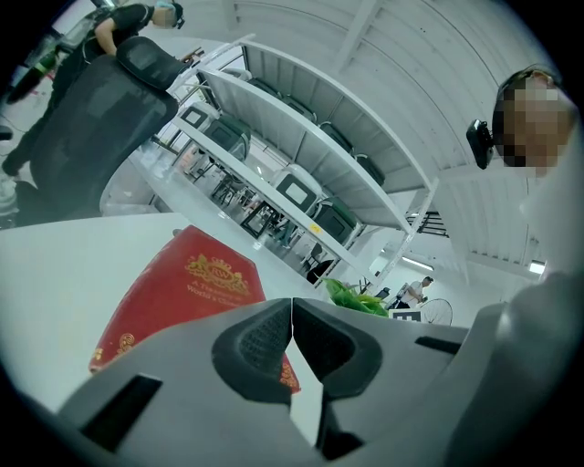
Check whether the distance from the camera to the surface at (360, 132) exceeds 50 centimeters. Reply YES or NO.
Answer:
YES
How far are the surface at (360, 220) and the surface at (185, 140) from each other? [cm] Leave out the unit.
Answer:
697
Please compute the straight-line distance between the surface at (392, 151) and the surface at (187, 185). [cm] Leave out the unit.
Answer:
181
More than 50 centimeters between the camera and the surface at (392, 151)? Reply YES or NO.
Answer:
YES
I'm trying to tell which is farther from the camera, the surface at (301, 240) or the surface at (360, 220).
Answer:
surface at (301, 240)
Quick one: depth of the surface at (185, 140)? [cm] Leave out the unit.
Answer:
432
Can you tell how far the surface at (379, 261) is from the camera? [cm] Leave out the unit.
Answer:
501
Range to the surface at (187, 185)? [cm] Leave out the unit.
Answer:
110
